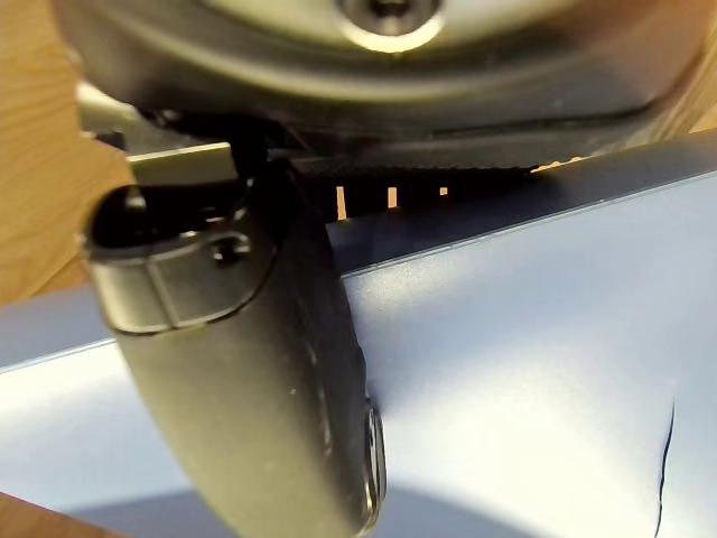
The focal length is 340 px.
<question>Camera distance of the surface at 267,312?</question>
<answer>5.0 centimetres.</answer>
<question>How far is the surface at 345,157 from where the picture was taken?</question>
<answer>6.1 centimetres.</answer>
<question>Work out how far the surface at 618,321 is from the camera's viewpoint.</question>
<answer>9.1 centimetres.</answer>
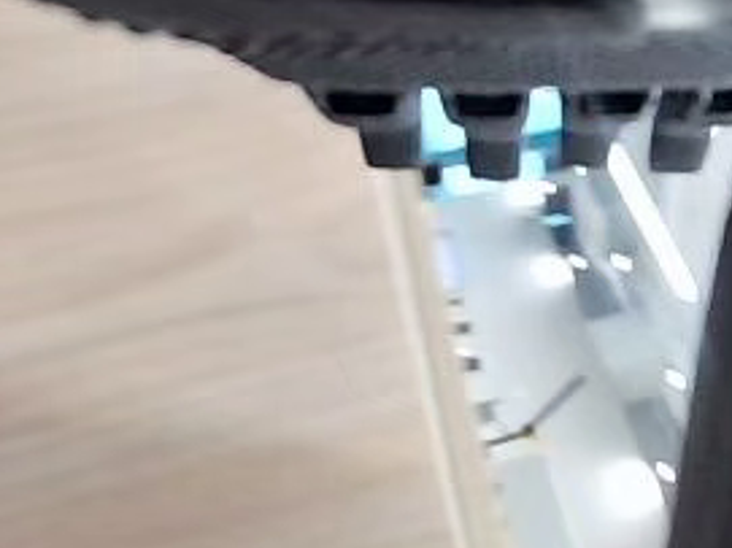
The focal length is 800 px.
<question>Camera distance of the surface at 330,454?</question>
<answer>22.7 centimetres.</answer>
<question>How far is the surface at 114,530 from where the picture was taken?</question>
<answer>23.2 centimetres.</answer>
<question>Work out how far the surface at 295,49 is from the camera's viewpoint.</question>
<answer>6.6 centimetres.</answer>
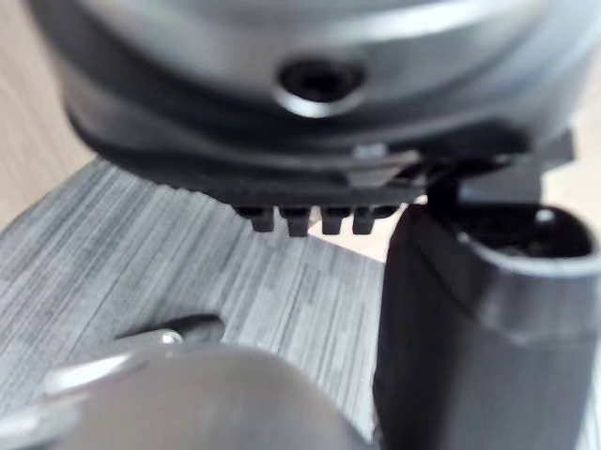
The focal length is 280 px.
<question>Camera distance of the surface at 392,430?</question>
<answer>5.0 centimetres.</answer>
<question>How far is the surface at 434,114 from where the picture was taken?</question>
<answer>4.2 centimetres.</answer>
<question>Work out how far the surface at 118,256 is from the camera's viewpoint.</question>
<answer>51.8 centimetres.</answer>
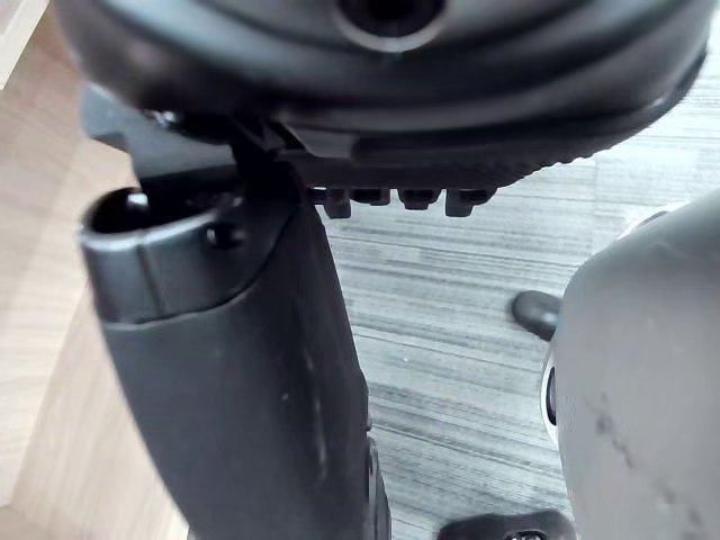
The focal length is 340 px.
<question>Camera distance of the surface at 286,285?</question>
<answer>6.1 centimetres.</answer>
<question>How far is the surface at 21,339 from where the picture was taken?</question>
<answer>62.2 centimetres.</answer>
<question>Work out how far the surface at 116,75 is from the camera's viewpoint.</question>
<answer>4.8 centimetres.</answer>
